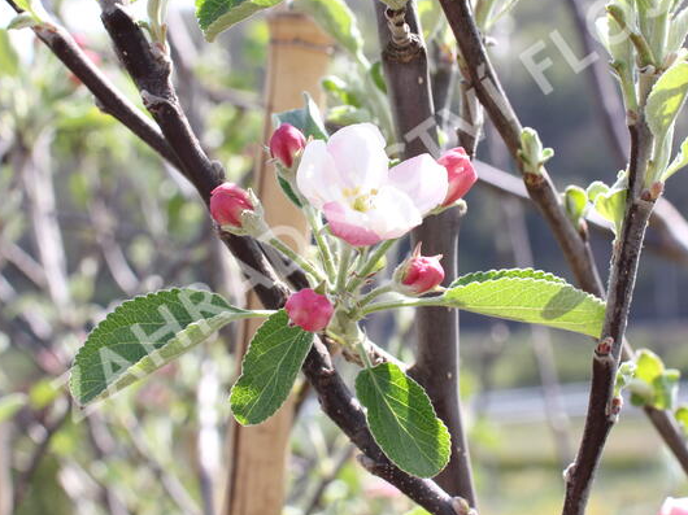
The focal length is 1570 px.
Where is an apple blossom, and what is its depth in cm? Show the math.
Pixel: (368, 186)
Edge pixels: (297, 166), (438, 205)
Apparent size = √((438 - 297)² + (205 - 166)²) = 146 px
Physical size ≈ 4.0 cm
Depth = focal length × physical size / apparent size = 1570 × 4.0 / 146 = 43.0 cm
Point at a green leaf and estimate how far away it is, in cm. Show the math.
Pixel: (147, 339)
Edge pixels: (70, 379), (223, 299)
Apparent size = √((223 - 70)² + (379 - 299)²) = 173 px
Physical size ≈ 4.8 cm
Depth = focal length × physical size / apparent size = 1570 × 4.8 / 173 = 43.6 cm
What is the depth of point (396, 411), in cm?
43.6
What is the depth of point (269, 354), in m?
0.435
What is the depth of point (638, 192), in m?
0.426
